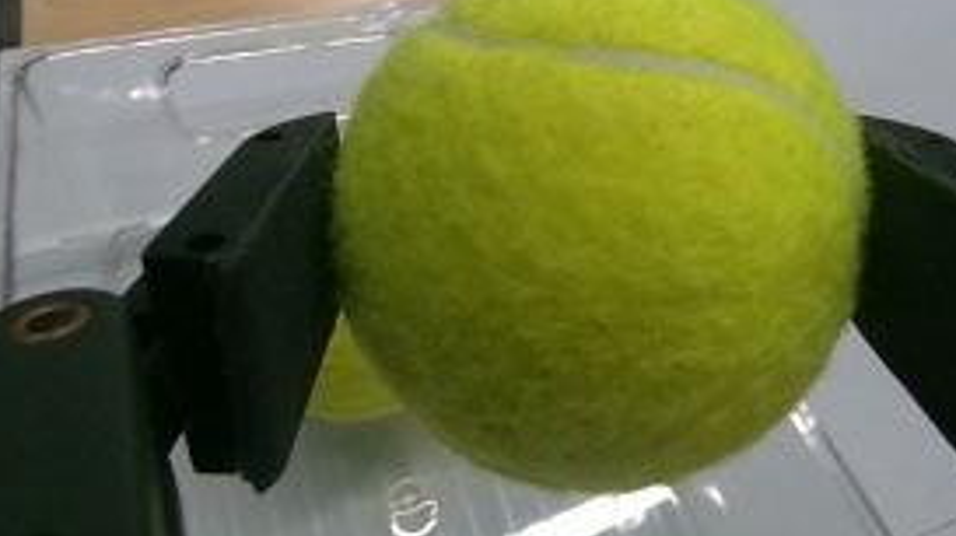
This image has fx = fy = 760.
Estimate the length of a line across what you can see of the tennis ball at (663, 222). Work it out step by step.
Actual size ≈ 6.7 cm
Edges: (337, 222), (866, 222)
Size in pixels = 866 - 337 = 529 px
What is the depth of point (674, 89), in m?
0.082
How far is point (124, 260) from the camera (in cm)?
25.7
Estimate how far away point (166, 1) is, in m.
0.387
